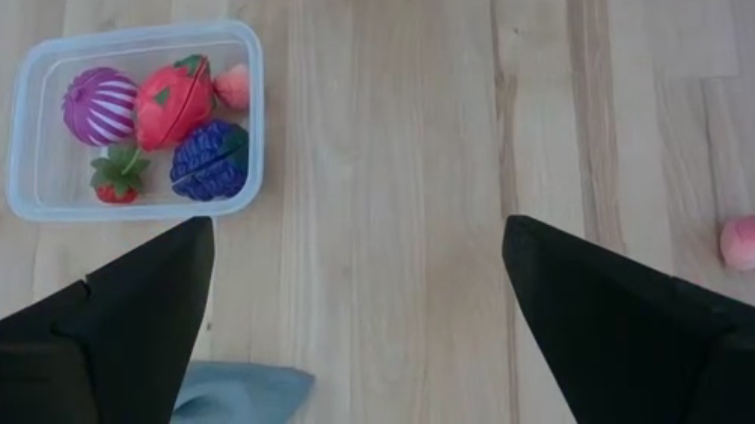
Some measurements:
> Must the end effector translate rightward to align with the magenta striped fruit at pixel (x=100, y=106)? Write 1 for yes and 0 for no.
0
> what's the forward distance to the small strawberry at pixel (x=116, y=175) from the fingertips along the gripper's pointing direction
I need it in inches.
8.0in.
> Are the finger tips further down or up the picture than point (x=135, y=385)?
The finger tips are further up in the picture.
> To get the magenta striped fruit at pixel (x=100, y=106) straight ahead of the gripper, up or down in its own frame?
Move the gripper down.
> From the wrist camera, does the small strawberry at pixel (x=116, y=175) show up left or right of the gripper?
Should be left.
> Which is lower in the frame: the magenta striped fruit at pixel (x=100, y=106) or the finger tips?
In the frame, the finger tips appear lower than the magenta striped fruit at pixel (x=100, y=106).
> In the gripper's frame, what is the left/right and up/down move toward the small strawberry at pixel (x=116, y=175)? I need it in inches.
It's 5.7in to the left and 2.6in down.
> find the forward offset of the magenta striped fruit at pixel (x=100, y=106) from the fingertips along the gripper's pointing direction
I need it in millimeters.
Looks like 220mm.
